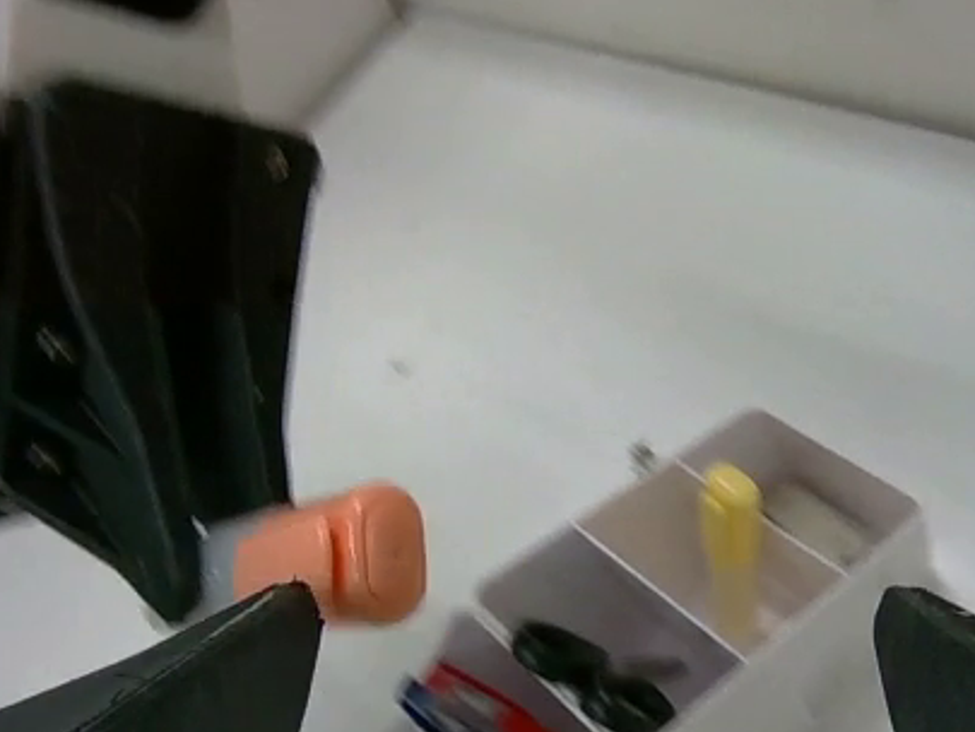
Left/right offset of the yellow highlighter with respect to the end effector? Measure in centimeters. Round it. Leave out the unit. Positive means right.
5
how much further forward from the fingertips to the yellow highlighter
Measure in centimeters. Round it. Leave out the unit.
14
